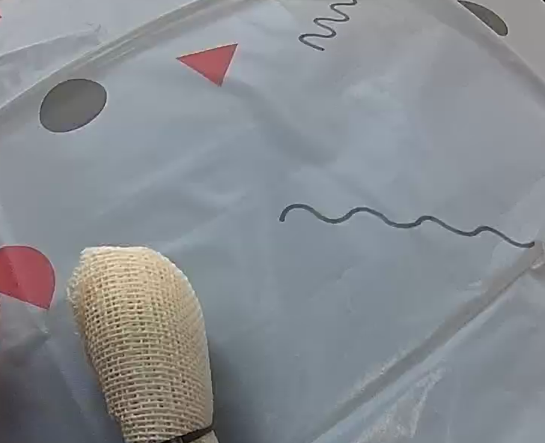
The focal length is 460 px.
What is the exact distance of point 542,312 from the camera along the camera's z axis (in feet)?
0.45

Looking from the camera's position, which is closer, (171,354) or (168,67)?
(171,354)

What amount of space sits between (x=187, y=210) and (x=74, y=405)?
0.07 m

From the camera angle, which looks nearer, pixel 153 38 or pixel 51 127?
pixel 51 127

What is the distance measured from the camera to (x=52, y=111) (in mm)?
184

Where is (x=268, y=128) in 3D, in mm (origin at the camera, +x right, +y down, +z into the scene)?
(-1, -36, 173)

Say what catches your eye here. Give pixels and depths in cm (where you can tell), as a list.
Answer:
- pale plastic cloth (343, 139): 17.1 cm
- beige mesh cloth roll (152, 363)

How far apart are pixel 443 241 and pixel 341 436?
0.07m

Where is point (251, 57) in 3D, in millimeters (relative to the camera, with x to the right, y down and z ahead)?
(-6, -73, 195)

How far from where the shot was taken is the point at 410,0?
0.719 ft

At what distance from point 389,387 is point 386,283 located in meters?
0.03

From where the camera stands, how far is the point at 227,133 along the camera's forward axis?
17.2 centimetres

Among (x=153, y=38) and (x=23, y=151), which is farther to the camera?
(x=153, y=38)

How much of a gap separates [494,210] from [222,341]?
108 millimetres

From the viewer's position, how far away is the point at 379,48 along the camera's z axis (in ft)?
0.65

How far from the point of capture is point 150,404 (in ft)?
0.29

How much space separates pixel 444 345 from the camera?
0.13 metres

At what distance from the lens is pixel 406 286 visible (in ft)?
0.46
